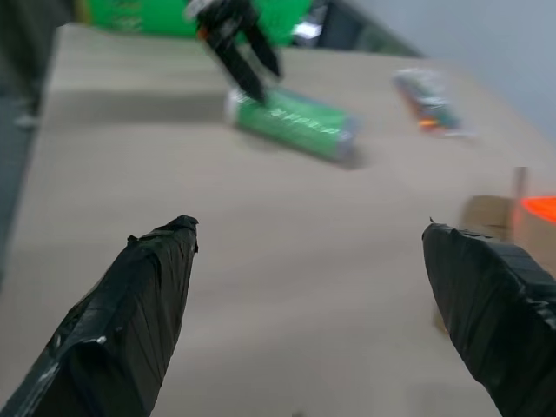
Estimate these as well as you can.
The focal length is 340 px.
closest to cam between point [315, 155] and point [528, 392]? Answer: Point [528, 392]
Is point [283, 122] out past 23cm from the camera? Return a boolean. Answer: True
Judge whether point [460, 134] lies more than 70cm away from the camera. Return a boolean. Answer: False
Point [440, 298] is it farther from camera than point [453, 125]? Return a boolean. Answer: False
From the camera, how far is point [461, 341]? Report lengths in centimeters. Answer: 8.0cm
